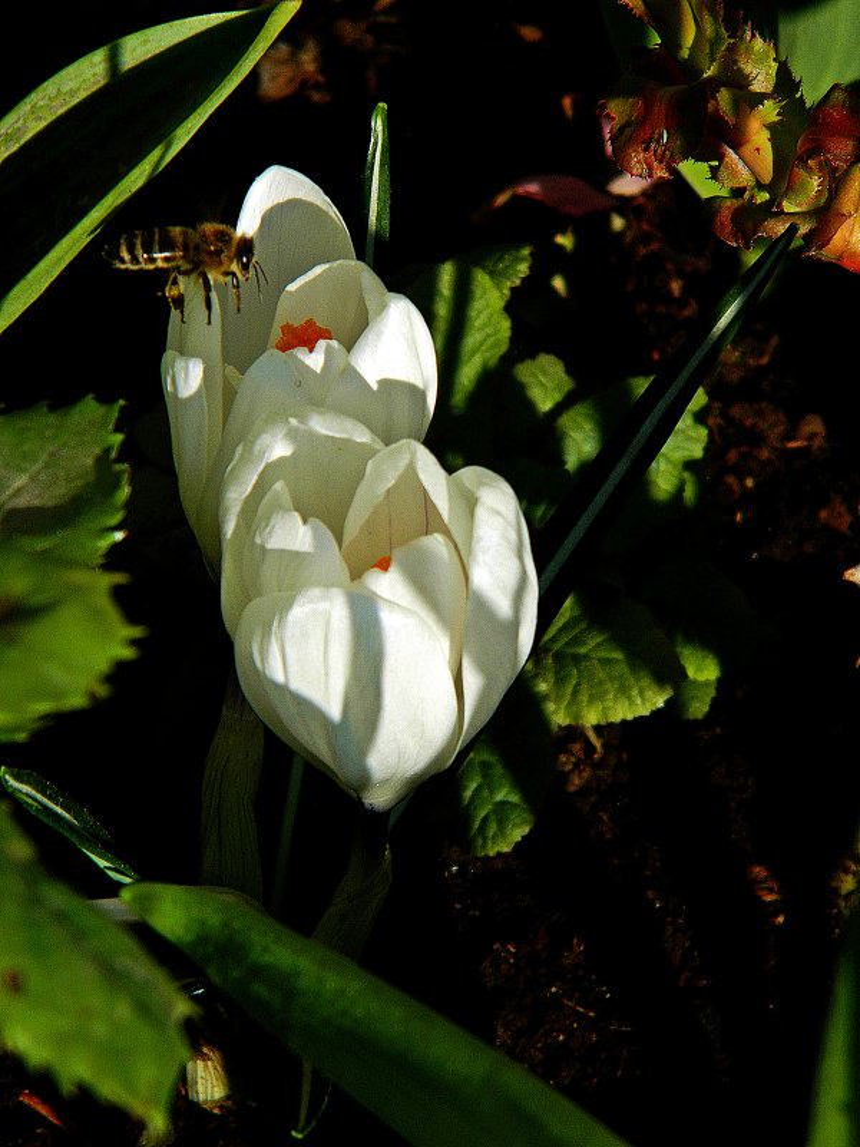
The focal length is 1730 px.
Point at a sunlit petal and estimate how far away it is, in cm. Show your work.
Location: (351, 687)
Endpoints: (251, 604), (446, 764)
Span in the image = sqrt((446 - 251)^2 + (764 - 604)^2) = 252 px
True span ≈ 2.4 cm
Depth = focal length * true span / span in the image = 1730 * 2.4 / 252 = 16.5 cm
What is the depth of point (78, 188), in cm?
20.6
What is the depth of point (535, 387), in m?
0.252
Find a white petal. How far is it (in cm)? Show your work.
Location: (495, 595)
Endpoints: (469, 739), (498, 475)
Span in the image = sqrt((498 - 469)^2 + (739 - 475)^2) = 266 px
True span ≈ 2.5 cm
Depth = focal length * true span / span in the image = 1730 * 2.5 / 266 = 16.3 cm
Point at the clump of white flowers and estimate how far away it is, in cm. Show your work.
Location: (344, 508)
Endpoints: (250, 189), (422, 779)
Span in the image = sqrt((422 - 250)^2 + (779 - 189)^2) = 615 px
True span ≈ 6.0 cm
Depth = focal length * true span / span in the image = 1730 * 6.0 / 615 = 16.9 cm
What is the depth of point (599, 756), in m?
0.249
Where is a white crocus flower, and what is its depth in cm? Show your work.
Location: (291, 341)
Endpoints: (182, 502), (354, 253)
Span in the image = sqrt((354 - 182)^2 + (502 - 253)^2) = 303 px
True span ≈ 3.2 cm
Depth = focal length * true span / span in the image = 1730 * 3.2 / 303 = 18.3 cm
